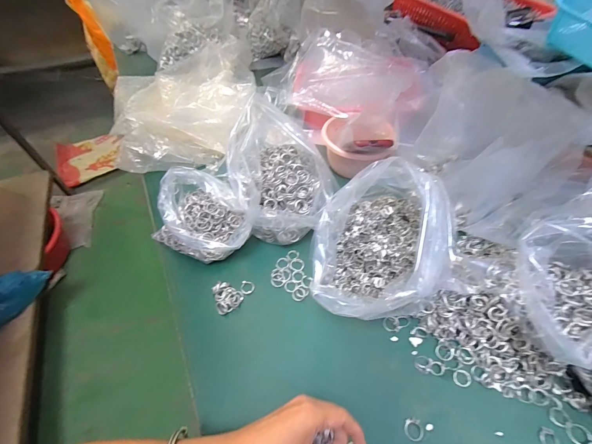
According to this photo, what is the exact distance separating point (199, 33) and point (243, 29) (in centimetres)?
14.8

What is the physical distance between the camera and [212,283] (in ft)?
1.524

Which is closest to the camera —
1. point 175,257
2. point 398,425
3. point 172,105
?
point 398,425

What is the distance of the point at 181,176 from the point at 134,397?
1087mm

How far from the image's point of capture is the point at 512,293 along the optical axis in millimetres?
362

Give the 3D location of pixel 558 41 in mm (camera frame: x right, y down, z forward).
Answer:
(525, -360, 578)

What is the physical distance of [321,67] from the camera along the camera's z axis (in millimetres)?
668

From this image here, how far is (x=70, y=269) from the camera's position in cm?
125.7

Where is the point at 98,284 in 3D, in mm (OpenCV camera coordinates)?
(-873, 277, 1278)

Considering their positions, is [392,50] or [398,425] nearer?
[398,425]

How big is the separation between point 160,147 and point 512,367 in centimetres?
70.5

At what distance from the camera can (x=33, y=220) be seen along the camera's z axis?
114.5cm

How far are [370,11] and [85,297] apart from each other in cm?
148.8

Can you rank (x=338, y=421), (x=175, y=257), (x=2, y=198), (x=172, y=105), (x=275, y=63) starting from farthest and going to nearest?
(x=2, y=198), (x=275, y=63), (x=172, y=105), (x=175, y=257), (x=338, y=421)

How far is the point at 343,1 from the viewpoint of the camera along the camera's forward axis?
727 millimetres

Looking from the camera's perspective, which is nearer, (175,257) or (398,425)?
(398,425)

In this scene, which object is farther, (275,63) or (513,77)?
(275,63)

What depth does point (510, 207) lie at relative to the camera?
519mm

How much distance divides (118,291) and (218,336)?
1.127m

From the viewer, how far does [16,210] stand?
1.183m

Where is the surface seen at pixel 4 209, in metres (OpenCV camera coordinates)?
(-1.202, -0.050, 1.190)

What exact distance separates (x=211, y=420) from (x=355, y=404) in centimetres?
17.8

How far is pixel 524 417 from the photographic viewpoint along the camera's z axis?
0.360 meters
